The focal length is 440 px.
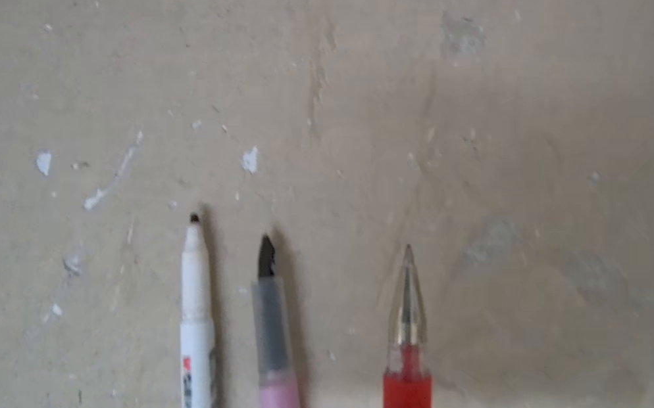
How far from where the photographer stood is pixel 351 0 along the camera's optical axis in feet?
0.54

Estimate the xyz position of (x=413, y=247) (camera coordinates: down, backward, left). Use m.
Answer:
(0.014, -0.148, -0.030)

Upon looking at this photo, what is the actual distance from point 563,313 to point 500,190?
0.04m

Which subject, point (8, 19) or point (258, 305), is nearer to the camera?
point (258, 305)

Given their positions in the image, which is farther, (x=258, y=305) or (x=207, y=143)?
(x=207, y=143)

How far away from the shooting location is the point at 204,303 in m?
0.15

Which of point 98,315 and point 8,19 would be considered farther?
point 8,19

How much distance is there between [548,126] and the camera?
0.15m

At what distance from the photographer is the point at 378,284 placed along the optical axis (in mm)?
148

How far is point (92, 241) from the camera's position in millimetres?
165

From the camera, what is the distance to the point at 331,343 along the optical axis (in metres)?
0.15

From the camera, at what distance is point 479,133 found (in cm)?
15.1

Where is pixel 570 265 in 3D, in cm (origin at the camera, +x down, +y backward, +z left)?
(1.9, -14.0, -8.3)

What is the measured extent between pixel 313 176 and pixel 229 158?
1.18 inches

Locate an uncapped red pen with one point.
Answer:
(409, 343)

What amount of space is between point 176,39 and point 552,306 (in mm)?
159

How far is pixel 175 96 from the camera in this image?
6.64 inches

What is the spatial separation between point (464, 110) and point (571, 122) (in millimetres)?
38

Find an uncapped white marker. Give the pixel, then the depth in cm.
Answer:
(199,368), 14.4 cm
